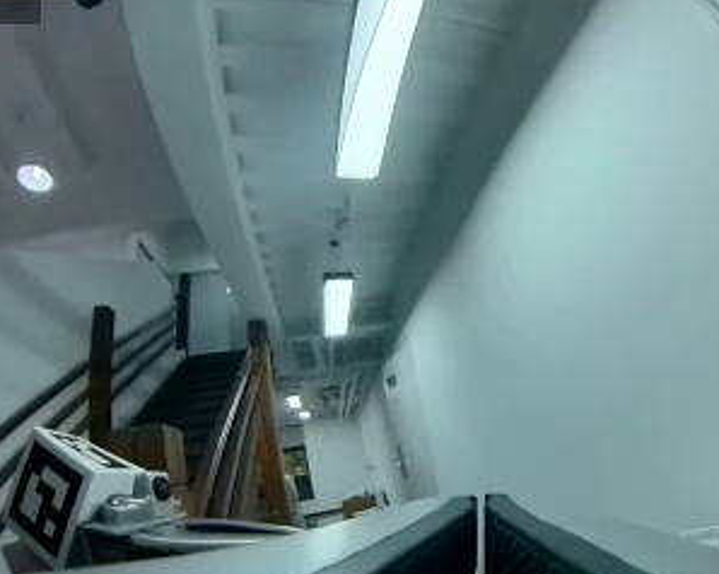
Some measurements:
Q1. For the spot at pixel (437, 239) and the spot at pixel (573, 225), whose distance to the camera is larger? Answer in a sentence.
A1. In terms of distance to the camera, between the spot at pixel (437, 239) and the spot at pixel (573, 225) the larger belongs to the spot at pixel (437, 239).

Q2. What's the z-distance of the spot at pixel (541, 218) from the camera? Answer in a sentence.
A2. The depth at the spot at pixel (541, 218) is 1.11 meters.

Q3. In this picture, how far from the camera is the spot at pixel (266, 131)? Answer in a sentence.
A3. In camera coordinates, the spot at pixel (266, 131) has a depth of 1.63 meters.

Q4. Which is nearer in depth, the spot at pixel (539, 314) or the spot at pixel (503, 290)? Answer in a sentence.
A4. Comparing the spot at pixel (539, 314) and the spot at pixel (503, 290), the smaller distance from the camera belongs to the spot at pixel (539, 314).

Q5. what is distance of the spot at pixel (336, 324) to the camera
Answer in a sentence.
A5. The camera's distance to the spot at pixel (336, 324) comes out to 2.83 meters.

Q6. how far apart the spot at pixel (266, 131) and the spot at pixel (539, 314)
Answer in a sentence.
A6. Taking depth into account, the spot at pixel (266, 131) and the spot at pixel (539, 314) are 1.39 meters apart.

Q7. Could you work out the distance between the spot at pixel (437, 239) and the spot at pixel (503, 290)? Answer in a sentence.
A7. distance from the spot at pixel (437, 239) to the spot at pixel (503, 290) is roughly 0.77 meters

